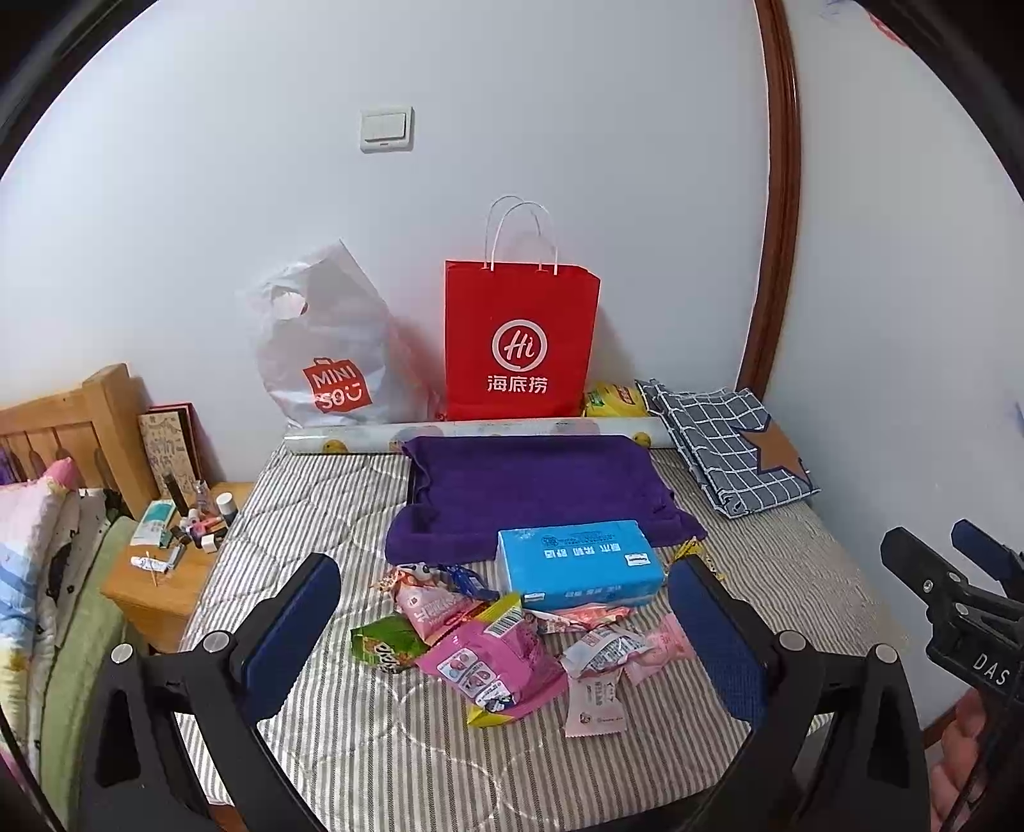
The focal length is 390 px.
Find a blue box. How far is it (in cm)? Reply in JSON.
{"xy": [560, 567], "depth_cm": 35.0}
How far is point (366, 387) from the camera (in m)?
0.55
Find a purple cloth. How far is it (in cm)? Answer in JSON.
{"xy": [474, 486], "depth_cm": 53.1}
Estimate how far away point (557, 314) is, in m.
0.56
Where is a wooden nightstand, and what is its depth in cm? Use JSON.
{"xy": [186, 582], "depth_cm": 49.9}
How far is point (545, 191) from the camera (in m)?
0.57
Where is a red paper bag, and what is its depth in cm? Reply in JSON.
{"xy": [517, 322], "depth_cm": 56.7}
